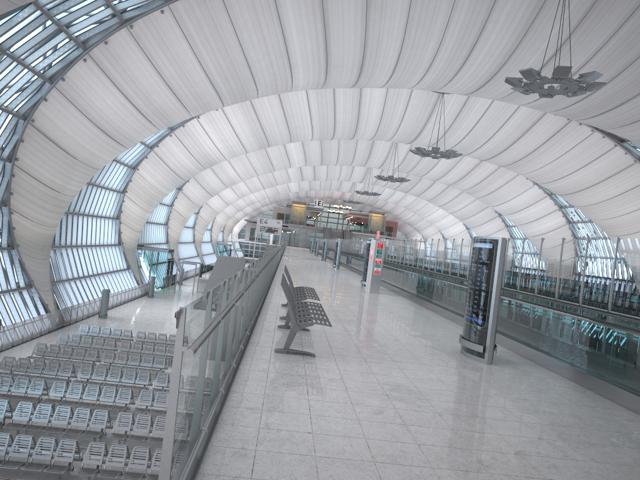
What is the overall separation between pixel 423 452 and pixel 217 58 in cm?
2666

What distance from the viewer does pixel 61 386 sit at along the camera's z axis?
60.8ft

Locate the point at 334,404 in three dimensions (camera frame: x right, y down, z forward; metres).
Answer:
(0.14, 1.53, 5.15)

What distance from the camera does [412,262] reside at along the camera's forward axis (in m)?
25.2

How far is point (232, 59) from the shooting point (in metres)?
28.2

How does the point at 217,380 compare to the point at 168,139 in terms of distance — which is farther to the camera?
the point at 168,139

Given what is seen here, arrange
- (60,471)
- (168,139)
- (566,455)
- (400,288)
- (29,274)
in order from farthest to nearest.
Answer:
(168,139)
(29,274)
(400,288)
(60,471)
(566,455)

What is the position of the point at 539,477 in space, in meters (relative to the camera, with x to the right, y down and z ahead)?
(1.57, 1.70, 3.97)

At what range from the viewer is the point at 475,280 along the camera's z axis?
8585 mm

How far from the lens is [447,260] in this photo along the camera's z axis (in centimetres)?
1994

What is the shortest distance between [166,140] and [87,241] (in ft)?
33.2

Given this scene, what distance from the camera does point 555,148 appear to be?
154 ft

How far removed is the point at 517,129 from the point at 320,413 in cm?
4539

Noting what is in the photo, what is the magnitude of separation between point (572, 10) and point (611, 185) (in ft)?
86.5

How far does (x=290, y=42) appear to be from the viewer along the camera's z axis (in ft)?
91.7

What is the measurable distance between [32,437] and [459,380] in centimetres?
1159

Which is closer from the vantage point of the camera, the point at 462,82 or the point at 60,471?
the point at 60,471

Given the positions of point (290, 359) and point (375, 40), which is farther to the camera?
point (375, 40)

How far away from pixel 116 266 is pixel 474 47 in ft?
106

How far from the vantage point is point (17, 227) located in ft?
96.3

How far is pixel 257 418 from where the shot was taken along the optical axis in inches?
177

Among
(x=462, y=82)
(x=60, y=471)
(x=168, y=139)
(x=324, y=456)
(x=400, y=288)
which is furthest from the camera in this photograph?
(x=168, y=139)

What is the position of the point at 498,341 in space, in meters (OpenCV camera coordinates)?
(3.33, 1.90, 10.35)
